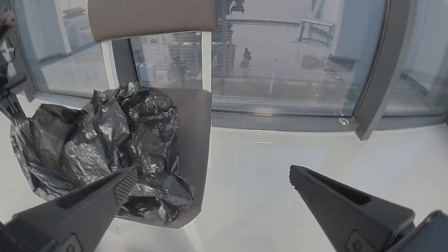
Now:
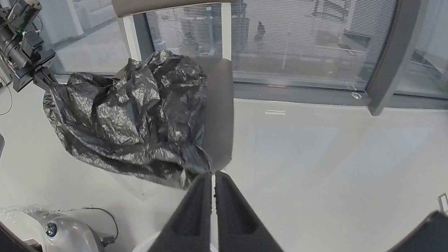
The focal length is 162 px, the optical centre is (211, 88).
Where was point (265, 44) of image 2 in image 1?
[252, 70]
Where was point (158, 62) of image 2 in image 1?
[126, 94]
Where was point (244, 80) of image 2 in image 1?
[228, 108]
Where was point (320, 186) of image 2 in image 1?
[309, 217]
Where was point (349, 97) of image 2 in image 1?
[336, 123]
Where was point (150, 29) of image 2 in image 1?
[134, 53]
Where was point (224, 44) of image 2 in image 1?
[203, 74]
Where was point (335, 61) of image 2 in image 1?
[321, 84]
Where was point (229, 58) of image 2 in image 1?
[208, 88]
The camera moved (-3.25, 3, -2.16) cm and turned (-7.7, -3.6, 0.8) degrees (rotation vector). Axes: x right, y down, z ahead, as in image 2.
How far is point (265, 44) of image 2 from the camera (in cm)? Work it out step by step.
Same point in image 1: (252, 70)
Lens distortion: small
With the camera's turn undone = (252, 70) rotated by (7.7, 3.6, -0.8) degrees = (264, 46)
Disparity in y = 46 − 44 = 2 px, too small to triangulate
Depth by eye ≈ 86.1 cm
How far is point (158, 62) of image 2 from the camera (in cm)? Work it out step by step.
Same point in image 1: (126, 94)
Lens distortion: too large to triangulate
Depth by eye ≈ 33.7 cm
